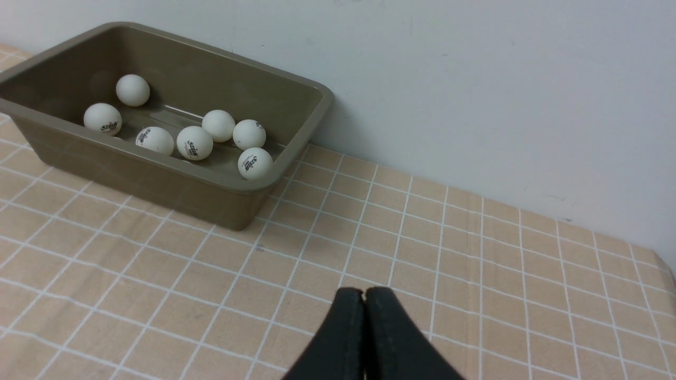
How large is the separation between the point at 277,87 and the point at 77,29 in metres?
0.29

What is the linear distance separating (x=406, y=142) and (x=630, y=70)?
252mm

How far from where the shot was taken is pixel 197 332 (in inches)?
16.06

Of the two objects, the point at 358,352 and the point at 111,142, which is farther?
the point at 111,142

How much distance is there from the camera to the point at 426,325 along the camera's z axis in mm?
457

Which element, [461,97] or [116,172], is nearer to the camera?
[116,172]

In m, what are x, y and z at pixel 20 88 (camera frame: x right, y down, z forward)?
(-0.334, -0.113, 0.490)

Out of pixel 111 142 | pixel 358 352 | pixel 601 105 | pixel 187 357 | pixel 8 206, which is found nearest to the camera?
pixel 358 352

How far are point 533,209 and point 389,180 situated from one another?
0.628 ft

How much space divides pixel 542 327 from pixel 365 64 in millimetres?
345

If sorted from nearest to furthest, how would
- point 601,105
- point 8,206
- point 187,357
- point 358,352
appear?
point 358,352 → point 187,357 → point 8,206 → point 601,105

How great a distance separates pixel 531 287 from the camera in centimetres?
52.1

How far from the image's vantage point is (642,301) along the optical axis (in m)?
0.54

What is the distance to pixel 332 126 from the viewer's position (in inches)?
24.68

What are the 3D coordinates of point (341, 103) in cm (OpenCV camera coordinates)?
(-0.9, -12.0, 60.1)

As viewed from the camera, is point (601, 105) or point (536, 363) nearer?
point (536, 363)

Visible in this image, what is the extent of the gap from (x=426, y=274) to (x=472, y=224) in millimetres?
113

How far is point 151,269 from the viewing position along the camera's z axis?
446 millimetres

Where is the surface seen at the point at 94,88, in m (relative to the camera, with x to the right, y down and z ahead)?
(-0.308, -0.134, 0.586)

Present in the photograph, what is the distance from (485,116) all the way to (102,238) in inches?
16.99

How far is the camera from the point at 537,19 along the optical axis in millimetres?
485

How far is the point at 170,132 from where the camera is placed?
1.968 feet

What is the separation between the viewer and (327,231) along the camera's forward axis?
0.53 m
